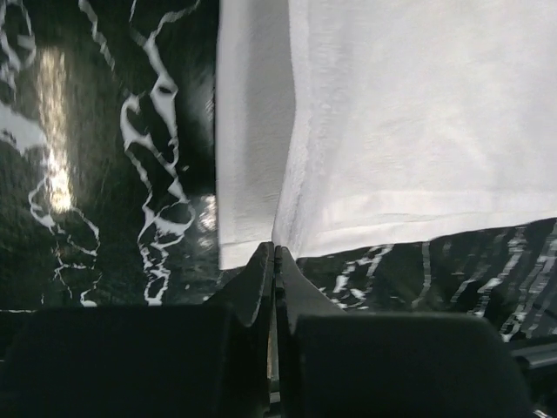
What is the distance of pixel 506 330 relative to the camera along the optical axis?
345 millimetres

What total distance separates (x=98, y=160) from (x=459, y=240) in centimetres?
25.2

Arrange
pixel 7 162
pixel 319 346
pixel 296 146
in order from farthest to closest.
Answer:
pixel 296 146, pixel 7 162, pixel 319 346

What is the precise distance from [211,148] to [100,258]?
3.19 inches

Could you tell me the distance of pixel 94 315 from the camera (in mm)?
34

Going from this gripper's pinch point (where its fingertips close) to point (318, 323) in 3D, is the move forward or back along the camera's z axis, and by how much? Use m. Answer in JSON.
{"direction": "back", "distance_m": 0.115}

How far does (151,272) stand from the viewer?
0.188m

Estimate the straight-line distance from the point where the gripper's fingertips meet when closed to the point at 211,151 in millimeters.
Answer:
64

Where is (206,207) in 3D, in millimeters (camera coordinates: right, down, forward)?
(-39, -2, 183)

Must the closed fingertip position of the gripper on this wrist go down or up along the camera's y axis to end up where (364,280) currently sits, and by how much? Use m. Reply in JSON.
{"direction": "down", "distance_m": 0.031}

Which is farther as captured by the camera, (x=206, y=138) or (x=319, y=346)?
(x=206, y=138)

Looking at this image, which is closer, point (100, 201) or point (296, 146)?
point (100, 201)

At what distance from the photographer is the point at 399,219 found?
231 mm

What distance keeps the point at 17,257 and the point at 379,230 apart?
8.10 inches

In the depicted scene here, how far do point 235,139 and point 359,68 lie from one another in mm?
76

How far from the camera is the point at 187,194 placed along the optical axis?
17.7 cm

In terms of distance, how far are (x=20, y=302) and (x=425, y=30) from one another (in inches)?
10.02

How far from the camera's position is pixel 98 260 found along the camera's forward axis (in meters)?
0.175

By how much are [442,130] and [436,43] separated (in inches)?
2.04

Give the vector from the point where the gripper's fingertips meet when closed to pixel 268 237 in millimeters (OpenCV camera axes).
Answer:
(-5, -4, 54)

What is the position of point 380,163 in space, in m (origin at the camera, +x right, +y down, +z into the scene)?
(0.061, -0.030, 0.206)

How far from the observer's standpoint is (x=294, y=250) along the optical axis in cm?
21.3

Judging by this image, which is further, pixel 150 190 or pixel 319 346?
pixel 150 190

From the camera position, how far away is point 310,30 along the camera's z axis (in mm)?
162

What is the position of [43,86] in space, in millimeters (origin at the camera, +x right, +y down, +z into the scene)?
(-97, -52, 138)

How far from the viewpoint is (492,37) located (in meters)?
0.194

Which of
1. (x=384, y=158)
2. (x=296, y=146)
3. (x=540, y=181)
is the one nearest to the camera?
(x=296, y=146)
